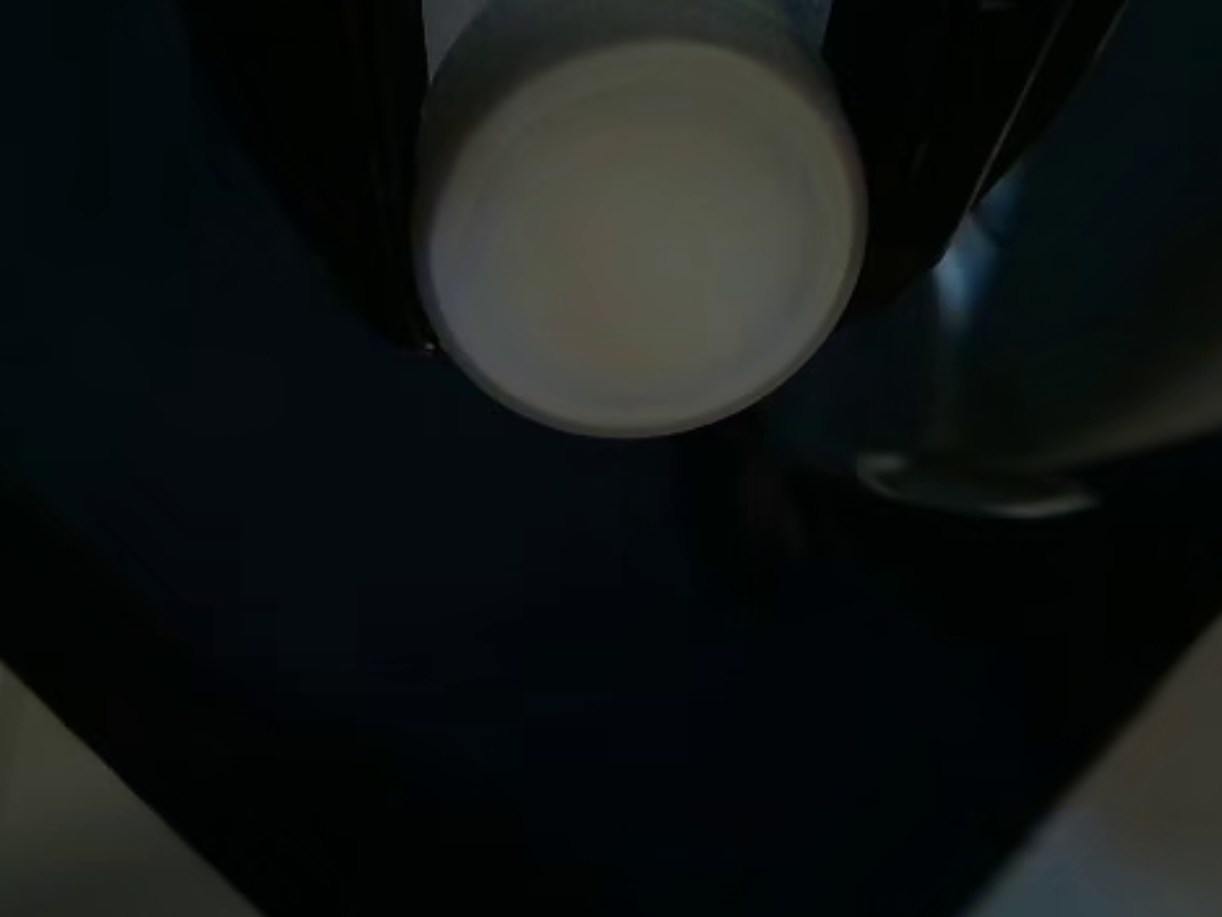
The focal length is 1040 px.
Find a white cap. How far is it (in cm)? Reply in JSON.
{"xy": [642, 227], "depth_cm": 8.0}
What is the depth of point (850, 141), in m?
0.08
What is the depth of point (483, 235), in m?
0.08
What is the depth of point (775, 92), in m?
0.07
